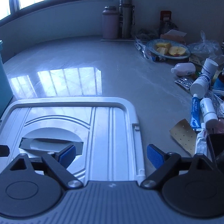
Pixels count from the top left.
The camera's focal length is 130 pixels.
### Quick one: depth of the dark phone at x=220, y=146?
approximately 0.195 m

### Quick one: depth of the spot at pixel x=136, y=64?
approximately 0.412 m

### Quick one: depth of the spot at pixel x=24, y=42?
approximately 0.647 m

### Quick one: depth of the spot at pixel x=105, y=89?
approximately 0.320 m

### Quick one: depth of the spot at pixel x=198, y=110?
approximately 0.262 m

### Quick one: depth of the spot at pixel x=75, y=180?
approximately 0.059 m

